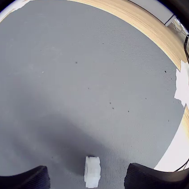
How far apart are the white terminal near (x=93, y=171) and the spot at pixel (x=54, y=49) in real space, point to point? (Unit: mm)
113
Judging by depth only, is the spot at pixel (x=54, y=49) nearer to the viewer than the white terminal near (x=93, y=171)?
no
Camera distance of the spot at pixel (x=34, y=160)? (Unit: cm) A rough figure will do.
9
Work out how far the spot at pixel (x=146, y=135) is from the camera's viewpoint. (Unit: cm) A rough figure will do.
11
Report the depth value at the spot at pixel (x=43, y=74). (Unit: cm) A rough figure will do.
11
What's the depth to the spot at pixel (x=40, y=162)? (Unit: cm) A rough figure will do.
9
